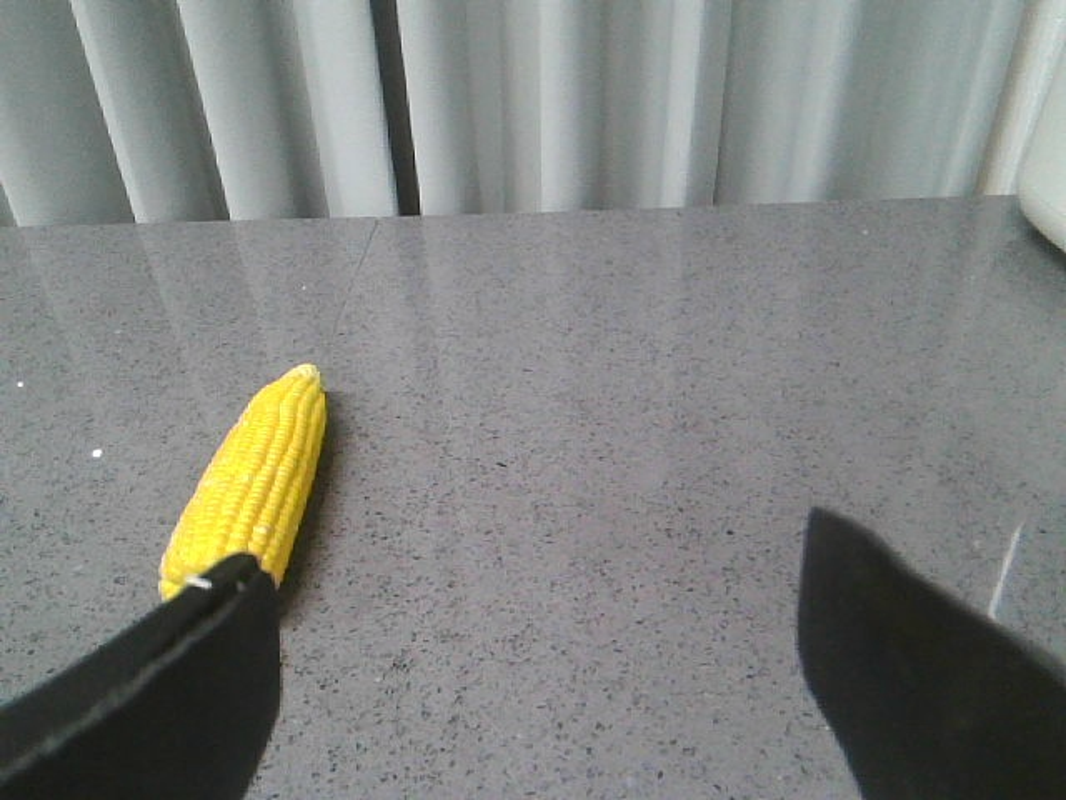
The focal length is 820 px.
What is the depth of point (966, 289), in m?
0.596
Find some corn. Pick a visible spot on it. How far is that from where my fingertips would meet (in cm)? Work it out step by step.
Where the fingertips would meet: at (549, 605), depth ≈ 11.7 cm
Corn: at (245, 507), depth ≈ 35.9 cm
Ahead = object depth - fingertip depth = 35.9 - 11.7 = 24.2 cm
Right of the fingertips ≈ -12.6 cm
Down from the fingertips ≈ 2.3 cm
Straight-line distance = sqrt(ahead^2 + right^2 + down^2) = sqrt(24.2^2 + (-12.6)^2 + 2.3^2) = 27.4 cm
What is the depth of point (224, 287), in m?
0.638
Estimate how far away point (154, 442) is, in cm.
47.3
